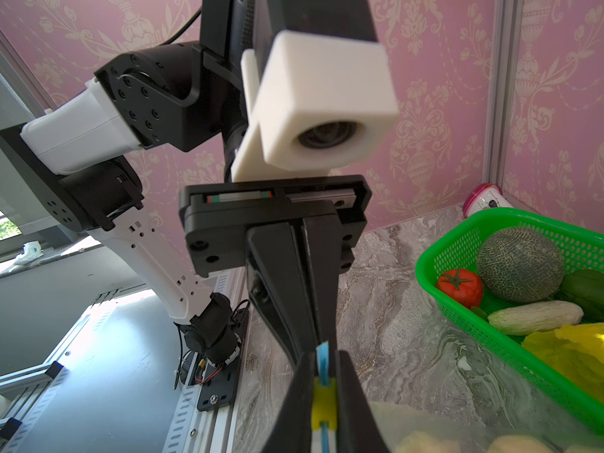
Input: Which one is more in the foreground, pixel (x=533, y=167) or the melon seen at (x=520, y=264)?
Output: the melon seen at (x=520, y=264)
Input: Need depth of the yellow slider seen at (x=324, y=408) from the camera.
Output: roughly 3.3 inches
Input: depth from camera for pixel (x=533, y=233)
Output: roughly 15.0 inches
Input: Please tell me the depth of pixel (x=260, y=426) as seen from the camera.
Output: roughly 17.0 inches
Input: Checking: how far is pixel (x=126, y=356) from my camera right now?
Output: roughly 26.1 inches
Input: Find the difference in distance from the camera, pixel (x=573, y=183) versus pixel (x=79, y=214).
Output: roughly 5.8 inches
Input: distance camera pixel (x=129, y=283)
Output: roughly 37.5 inches
